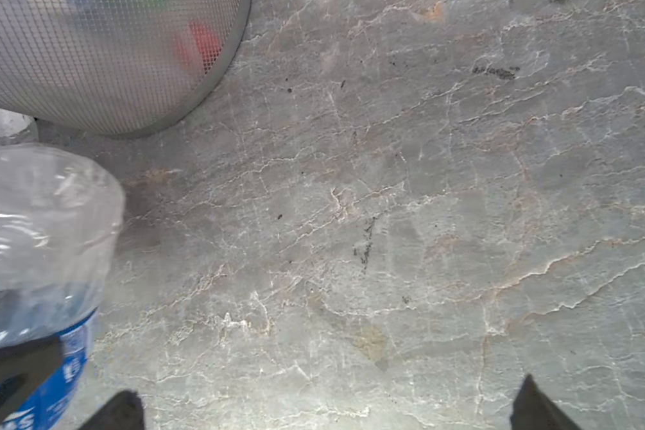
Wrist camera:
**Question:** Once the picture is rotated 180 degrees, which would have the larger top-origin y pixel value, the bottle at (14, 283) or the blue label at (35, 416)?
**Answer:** The bottle.

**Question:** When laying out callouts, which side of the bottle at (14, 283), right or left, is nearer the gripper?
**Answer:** Right.

